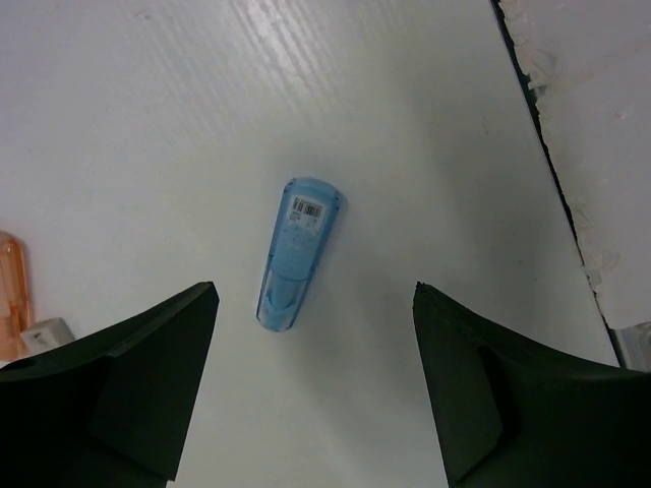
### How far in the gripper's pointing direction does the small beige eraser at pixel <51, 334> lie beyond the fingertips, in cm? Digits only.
2.9

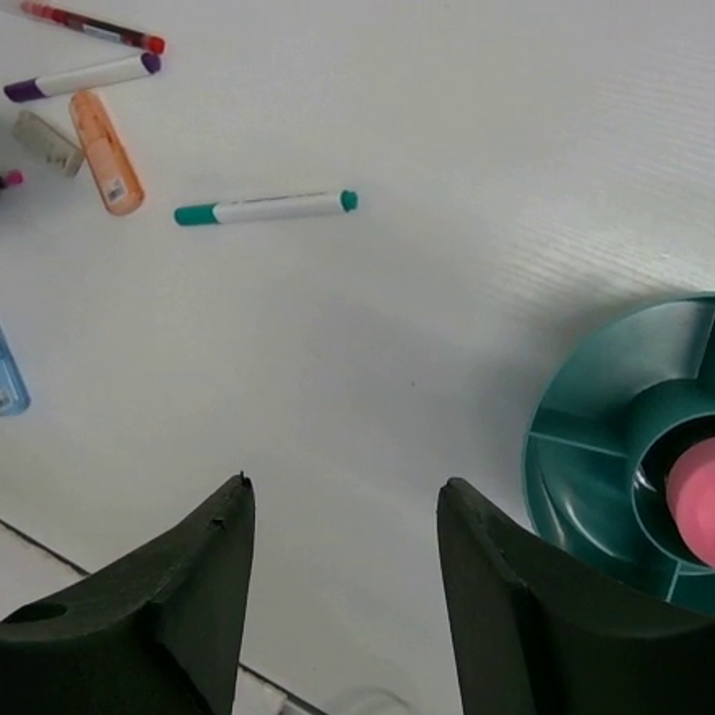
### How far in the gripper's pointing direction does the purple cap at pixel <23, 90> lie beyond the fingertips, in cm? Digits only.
36.9

